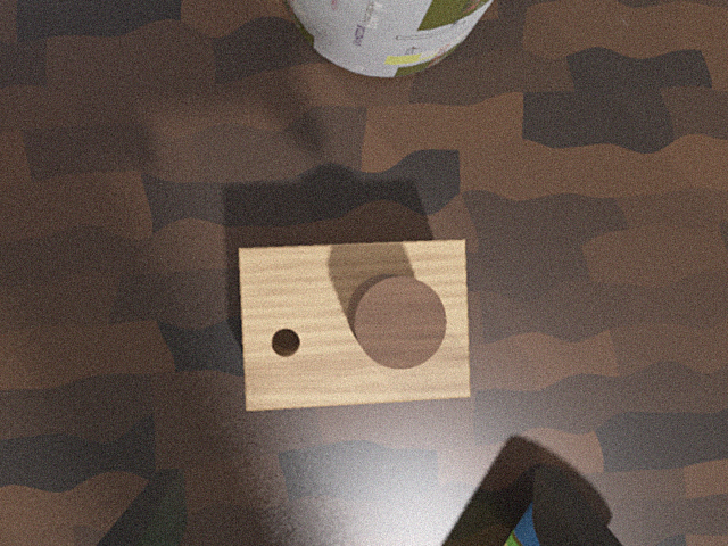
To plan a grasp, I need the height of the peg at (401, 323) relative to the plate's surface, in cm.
2.7
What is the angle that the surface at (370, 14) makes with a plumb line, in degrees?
0
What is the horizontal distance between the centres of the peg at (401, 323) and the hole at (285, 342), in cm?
3.1
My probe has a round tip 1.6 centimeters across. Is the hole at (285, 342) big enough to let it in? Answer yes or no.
No
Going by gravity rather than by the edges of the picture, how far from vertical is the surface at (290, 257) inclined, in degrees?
90
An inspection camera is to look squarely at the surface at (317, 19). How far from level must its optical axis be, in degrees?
0
